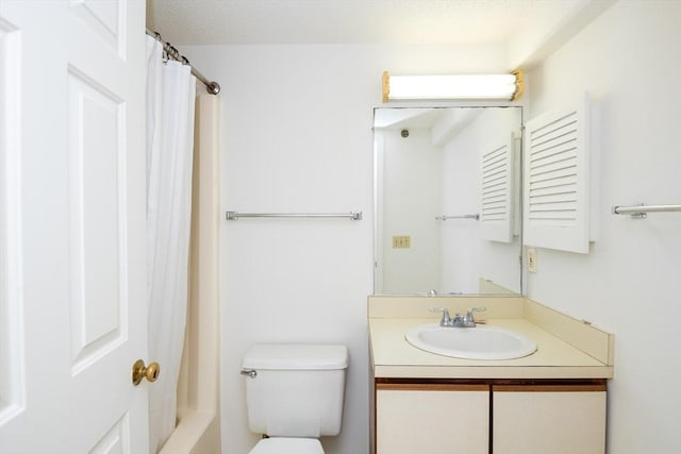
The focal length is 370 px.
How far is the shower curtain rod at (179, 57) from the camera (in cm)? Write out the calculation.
Edges: (146, 32), (218, 94)
True size ≈ 42.1 cm
Apparent size = √((218 - 146)² + (94 - 32)²) = 95 px
Depth = focal length · true size / apparent size = 370 · 42.1 / 95 = 164.0 cm
